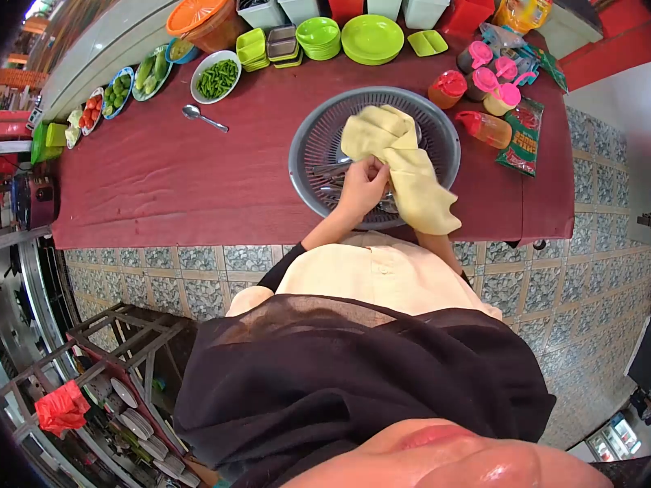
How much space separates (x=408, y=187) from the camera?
13.62 inches

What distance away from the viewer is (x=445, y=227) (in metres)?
0.358

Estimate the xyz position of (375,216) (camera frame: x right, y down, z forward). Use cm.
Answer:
(10.6, -5.9, 52.3)

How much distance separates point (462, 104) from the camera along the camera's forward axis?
1.664ft

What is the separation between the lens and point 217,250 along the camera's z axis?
4.977 ft

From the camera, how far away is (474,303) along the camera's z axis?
0.848ft

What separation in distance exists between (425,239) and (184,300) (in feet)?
6.095

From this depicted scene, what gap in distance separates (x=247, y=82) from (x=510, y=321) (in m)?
1.983

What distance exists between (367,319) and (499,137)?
53.7 centimetres

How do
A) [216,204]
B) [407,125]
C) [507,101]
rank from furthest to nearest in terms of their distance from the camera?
[216,204] → [507,101] → [407,125]

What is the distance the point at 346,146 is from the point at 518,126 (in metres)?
0.471

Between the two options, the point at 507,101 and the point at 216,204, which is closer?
the point at 507,101

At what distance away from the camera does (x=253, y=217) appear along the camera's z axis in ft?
2.111

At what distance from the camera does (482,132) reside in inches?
17.74

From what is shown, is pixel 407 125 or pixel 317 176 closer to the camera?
pixel 407 125

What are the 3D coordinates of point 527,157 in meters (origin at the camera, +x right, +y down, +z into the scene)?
(0.513, -0.219, 0.455)

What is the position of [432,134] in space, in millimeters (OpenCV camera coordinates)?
(226, -235, 465)

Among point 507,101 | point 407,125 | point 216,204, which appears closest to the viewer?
point 407,125

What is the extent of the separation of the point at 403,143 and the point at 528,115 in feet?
1.491

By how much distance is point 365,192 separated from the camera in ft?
1.146

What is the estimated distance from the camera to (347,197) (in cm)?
35.3

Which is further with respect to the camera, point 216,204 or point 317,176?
point 216,204

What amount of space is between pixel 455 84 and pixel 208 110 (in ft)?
2.032
